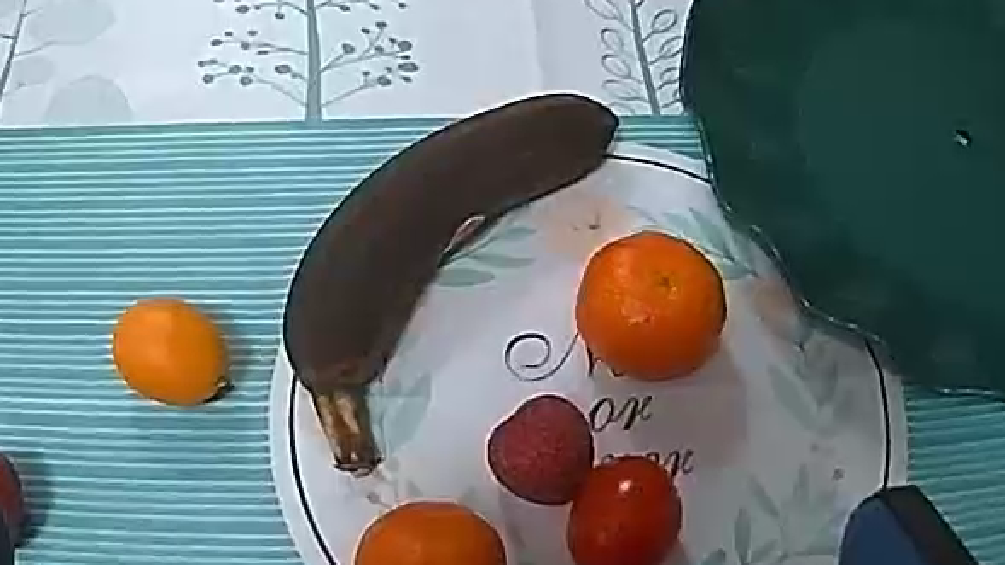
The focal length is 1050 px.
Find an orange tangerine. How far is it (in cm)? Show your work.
Pixel: (645, 308)
Edge pixels: (577, 289), (724, 325)
Size in the image = sqrt((724 - 577)^2 + (325 - 289)^2) = 151 px
Real size ≈ 4.7 cm
Distance from the camera = focal length * real size / size in the image = 1050 * 4.7 / 151 = 32.7 cm
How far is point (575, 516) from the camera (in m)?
0.281
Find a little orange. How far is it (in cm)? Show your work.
Pixel: (169, 352)
Edge pixels: (111, 352), (229, 352)
Size in the image = 229 - 111 = 118 px
Real size ≈ 3.6 cm
Distance from the camera = focal length * real size / size in the image = 1050 * 3.6 / 118 = 32.0 cm
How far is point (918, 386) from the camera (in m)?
0.299
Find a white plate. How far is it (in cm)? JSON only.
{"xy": [780, 500], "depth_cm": 30.2}
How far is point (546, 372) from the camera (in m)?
0.328
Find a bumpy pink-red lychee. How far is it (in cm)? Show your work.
Pixel: (534, 448)
Edge pixels: (507, 490), (583, 414)
Size in the image = sqrt((583 - 507)^2 + (490 - 414)^2) = 107 px
Real size ≈ 3.0 cm
Distance from the camera = focal length * real size / size in the image = 1050 * 3.0 / 107 = 29.4 cm
